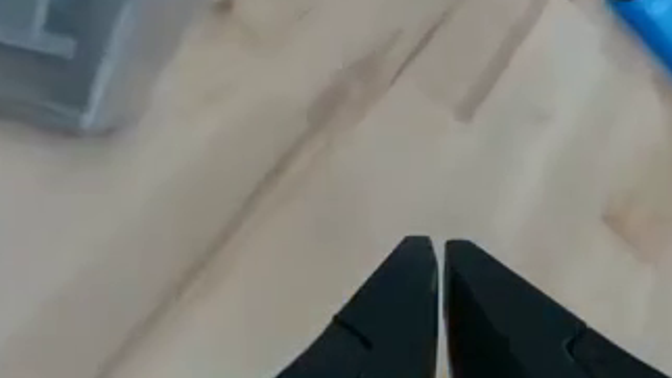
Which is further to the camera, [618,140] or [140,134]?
[618,140]

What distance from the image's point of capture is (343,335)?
0.073 m

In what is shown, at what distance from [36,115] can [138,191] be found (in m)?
0.047

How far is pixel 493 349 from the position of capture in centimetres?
7.5

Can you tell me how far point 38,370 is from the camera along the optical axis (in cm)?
22.3

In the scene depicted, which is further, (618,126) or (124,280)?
(618,126)

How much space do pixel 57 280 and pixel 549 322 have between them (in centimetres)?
20.1

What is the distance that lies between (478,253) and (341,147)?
8.47 inches

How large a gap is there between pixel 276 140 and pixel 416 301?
223mm

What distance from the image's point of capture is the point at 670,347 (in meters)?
0.337

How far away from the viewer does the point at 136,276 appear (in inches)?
9.80

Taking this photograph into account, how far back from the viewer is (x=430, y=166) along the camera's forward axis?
1.075 ft

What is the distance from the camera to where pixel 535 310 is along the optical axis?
7.9cm

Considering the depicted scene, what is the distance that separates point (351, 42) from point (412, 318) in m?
0.281

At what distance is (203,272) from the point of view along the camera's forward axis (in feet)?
0.850

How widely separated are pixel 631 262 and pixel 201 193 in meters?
0.229

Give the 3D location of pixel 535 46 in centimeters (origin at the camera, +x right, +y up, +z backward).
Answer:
(12.3, 8.7, -40.5)

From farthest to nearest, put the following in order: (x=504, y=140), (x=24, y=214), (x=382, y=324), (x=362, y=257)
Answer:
(x=504, y=140) → (x=362, y=257) → (x=24, y=214) → (x=382, y=324)

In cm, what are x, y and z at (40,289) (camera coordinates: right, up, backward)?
(-9.8, -3.3, -23.4)

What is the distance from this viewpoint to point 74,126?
0.264 meters

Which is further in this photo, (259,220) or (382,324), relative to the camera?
(259,220)

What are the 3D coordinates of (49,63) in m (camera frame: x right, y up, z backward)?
(-0.109, 0.048, -0.263)

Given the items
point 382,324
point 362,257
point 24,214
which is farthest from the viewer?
point 362,257
